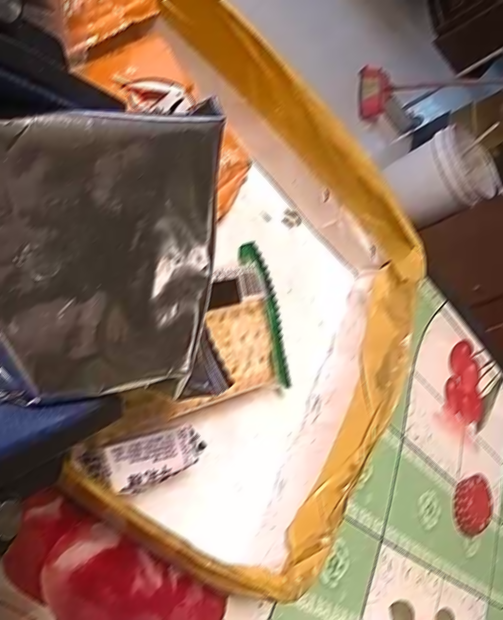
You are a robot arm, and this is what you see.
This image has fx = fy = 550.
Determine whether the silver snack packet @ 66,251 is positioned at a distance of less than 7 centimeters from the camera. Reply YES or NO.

NO

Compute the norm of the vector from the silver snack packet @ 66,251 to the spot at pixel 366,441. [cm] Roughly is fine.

~15 centimeters

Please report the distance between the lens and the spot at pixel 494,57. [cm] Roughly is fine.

~310 centimeters

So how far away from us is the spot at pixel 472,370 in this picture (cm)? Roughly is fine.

~36 centimeters

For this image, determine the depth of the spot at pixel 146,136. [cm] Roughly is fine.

~10 centimeters

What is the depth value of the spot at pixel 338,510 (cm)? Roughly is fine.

~19 centimeters

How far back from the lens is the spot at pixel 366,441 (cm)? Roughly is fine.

~21 centimeters

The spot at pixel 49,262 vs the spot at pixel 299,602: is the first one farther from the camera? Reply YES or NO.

NO

